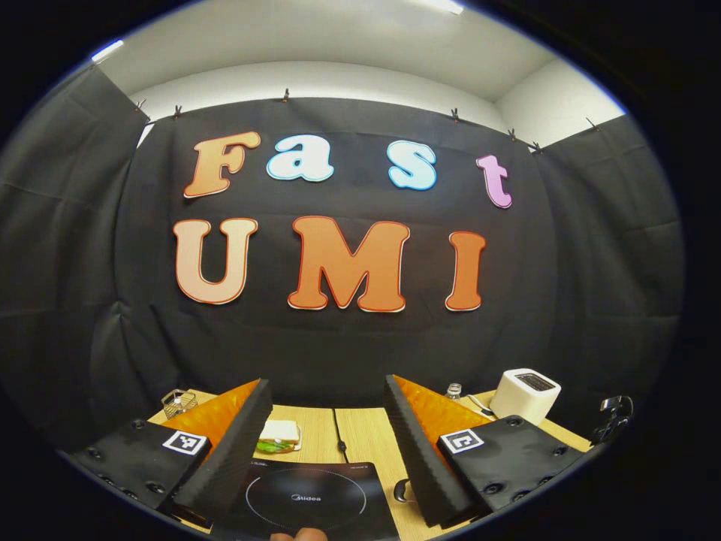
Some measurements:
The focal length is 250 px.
> Depth to point (454, 190), please. Answer in inches. Number only.
29.3
> what is distance between point (379, 394) and point (369, 399)
Answer in inches. Number only.
1.7
> distance camera point (502, 321)
Answer in inches. Number only.
31.3
> Say how far point (472, 250) is from point (303, 134). Answer in inches. Number only.
28.2
